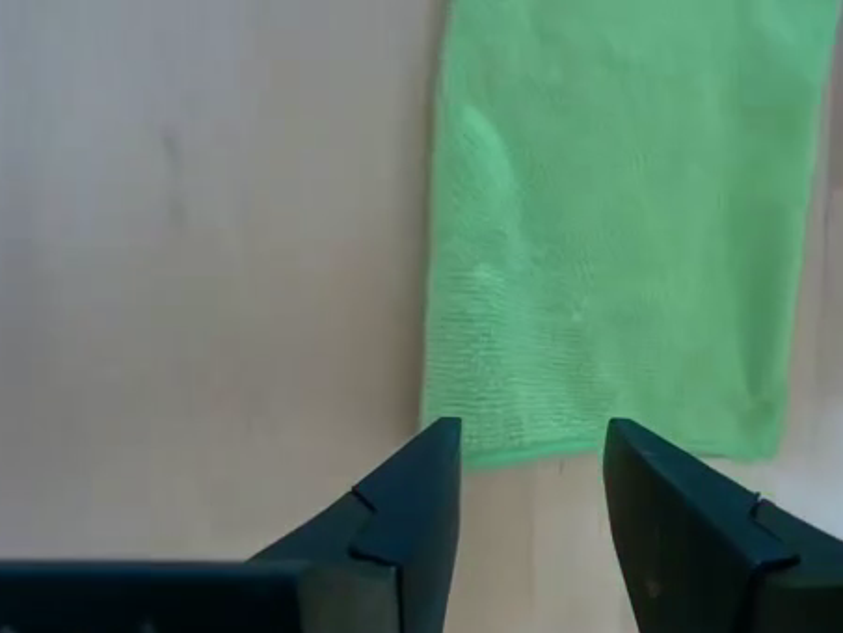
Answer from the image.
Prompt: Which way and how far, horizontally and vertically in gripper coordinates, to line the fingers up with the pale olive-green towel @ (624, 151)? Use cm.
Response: 4.4 cm right / 4.5 cm up

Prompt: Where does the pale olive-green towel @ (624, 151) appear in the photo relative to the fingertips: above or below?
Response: above

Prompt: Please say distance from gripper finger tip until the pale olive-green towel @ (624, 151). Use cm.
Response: 16.1 cm

